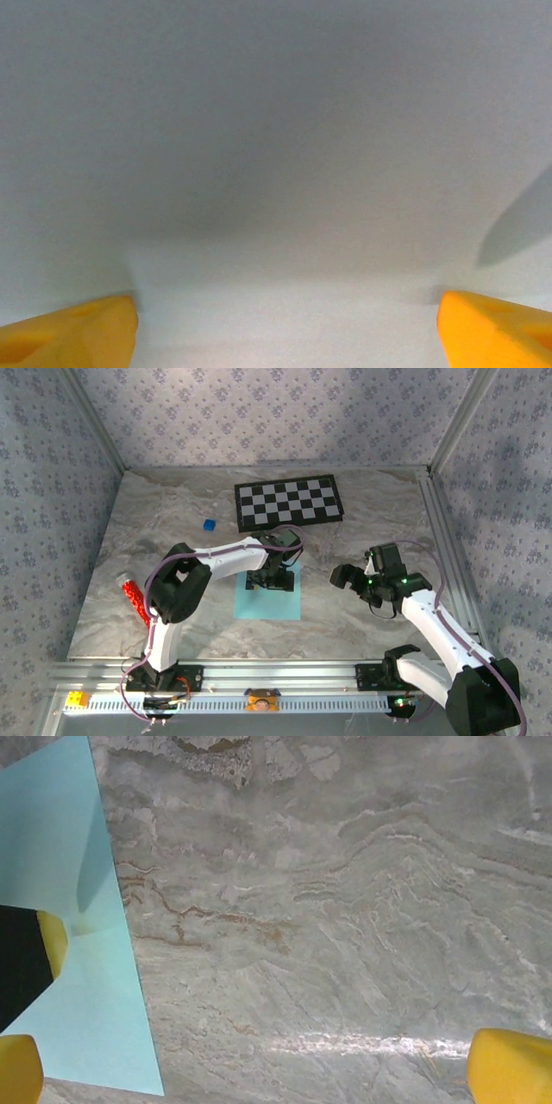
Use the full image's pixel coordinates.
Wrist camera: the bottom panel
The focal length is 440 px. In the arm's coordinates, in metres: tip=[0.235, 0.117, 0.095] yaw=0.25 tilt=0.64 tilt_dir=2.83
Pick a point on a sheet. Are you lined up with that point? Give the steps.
Sheet: at (24, 852)
Spot straight below the gripper: (373, 958)
Gap right in the image ≈ -0.212 m
Gap up in the image ≈ 0.040 m
Image right, in the arm's axes = (cos(yaw), sin(yaw)) = (cos(0.25), sin(0.25)) = (0.969, 0.247)
Image up, in the arm's axes = (-sin(yaw), cos(yaw)) = (-0.247, 0.969)
Move = gap right × image right + gap up × image up = -0.212 × (0.969, 0.247) + 0.040 × (-0.247, 0.969) = (-0.215, -0.014) m
New position = tip + move = (0.235, 0.117) + (-0.215, -0.014) = (0.020, 0.103) m
Distance to move = √((-0.215)² + (-0.014)²) = 0.215 m
Lined up (within 0.02 m)? 0.215 ≥ 0.02, so no
